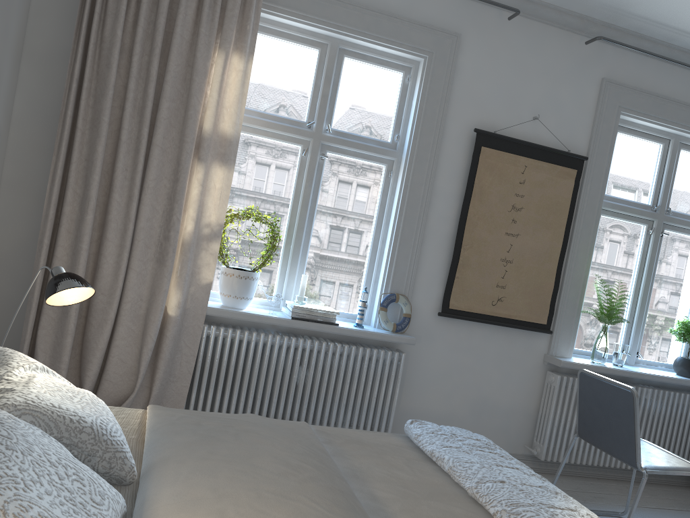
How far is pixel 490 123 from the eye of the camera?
3.61 metres

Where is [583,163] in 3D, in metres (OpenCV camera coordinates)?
(1.50, -0.67, 3.74)

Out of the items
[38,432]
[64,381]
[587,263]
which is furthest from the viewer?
[587,263]

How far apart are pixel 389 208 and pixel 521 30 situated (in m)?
1.35

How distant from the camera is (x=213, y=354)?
3.30m

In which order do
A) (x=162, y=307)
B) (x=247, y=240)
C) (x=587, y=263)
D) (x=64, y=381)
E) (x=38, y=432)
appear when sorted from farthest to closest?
(x=587, y=263)
(x=247, y=240)
(x=162, y=307)
(x=64, y=381)
(x=38, y=432)

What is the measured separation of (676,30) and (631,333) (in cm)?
194

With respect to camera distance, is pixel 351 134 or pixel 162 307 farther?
pixel 351 134

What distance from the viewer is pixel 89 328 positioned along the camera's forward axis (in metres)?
2.87

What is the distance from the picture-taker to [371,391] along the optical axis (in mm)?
3442

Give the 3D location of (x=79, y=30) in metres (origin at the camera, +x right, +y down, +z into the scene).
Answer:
(-1.24, -1.12, 2.79)

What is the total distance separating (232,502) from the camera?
1241mm

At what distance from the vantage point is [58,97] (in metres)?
3.01

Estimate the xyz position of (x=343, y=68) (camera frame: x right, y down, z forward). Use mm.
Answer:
(-10, -1173, 3482)

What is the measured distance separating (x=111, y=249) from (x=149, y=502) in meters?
1.88

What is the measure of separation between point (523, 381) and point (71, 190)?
2839mm

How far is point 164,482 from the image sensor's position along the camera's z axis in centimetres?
133

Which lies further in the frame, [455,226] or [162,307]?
[455,226]

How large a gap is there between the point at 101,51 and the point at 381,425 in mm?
2439

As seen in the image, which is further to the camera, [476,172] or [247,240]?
[476,172]

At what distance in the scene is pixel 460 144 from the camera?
141 inches

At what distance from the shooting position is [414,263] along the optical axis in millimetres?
3531

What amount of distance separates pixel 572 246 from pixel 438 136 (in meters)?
1.13
